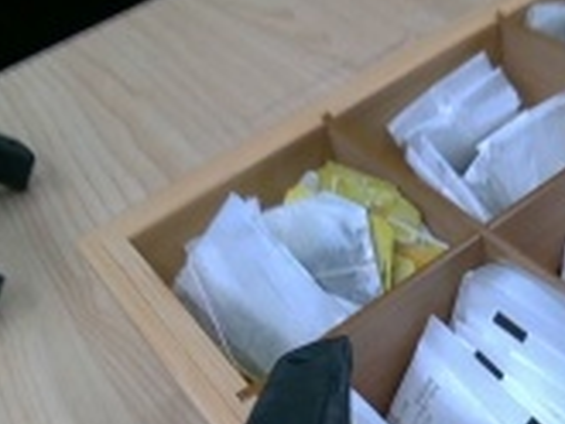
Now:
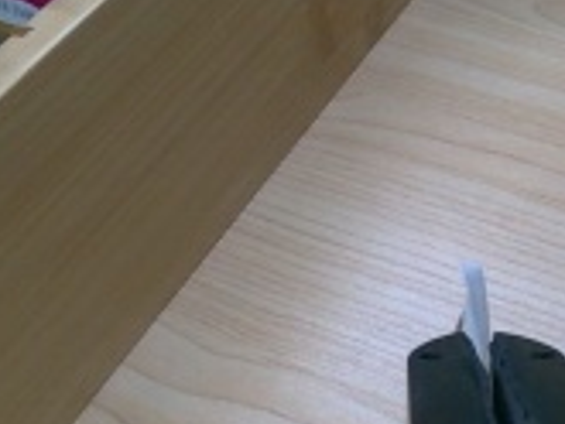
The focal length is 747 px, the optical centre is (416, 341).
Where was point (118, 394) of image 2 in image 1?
out of view
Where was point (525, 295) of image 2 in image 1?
out of view
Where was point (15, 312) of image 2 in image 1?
out of view
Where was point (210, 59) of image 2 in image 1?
out of view
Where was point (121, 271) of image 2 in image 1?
out of view
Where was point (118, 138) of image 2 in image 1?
out of view
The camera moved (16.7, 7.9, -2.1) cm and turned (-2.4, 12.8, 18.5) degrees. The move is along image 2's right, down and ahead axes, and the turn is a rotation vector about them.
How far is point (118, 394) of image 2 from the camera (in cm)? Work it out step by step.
Match in image 1: out of view, so can't triangulate
Depth by eye ≈ 19.2 cm
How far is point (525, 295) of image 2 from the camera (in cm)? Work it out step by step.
Match in image 1: out of view, so can't triangulate
Depth by eye ≈ 19.1 cm
